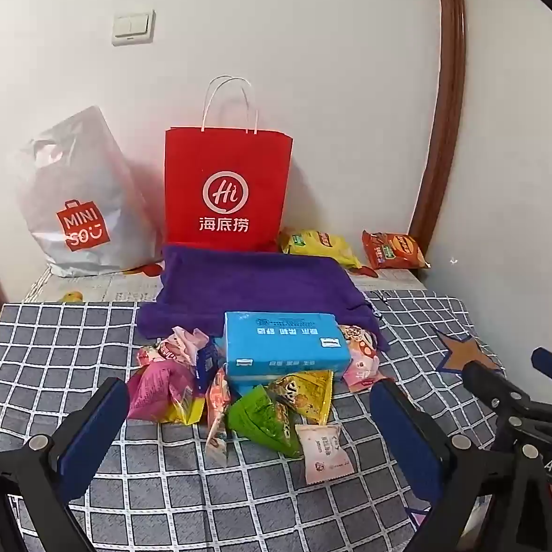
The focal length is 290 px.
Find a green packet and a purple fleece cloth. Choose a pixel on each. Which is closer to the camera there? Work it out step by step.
Green packet: pixel (256, 418), depth ≈ 27.8 cm
Purple fleece cloth: pixel (206, 284), depth ≈ 52.4 cm
Depths: 27.8 < 52.4
Answer: green packet
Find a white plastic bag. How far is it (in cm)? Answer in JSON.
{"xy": [84, 209], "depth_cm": 43.6}
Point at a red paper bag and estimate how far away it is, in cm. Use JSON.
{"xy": [225, 178], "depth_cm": 49.8}
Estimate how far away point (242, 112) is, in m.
0.53
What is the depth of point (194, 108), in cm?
50.7
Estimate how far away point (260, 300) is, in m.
0.50
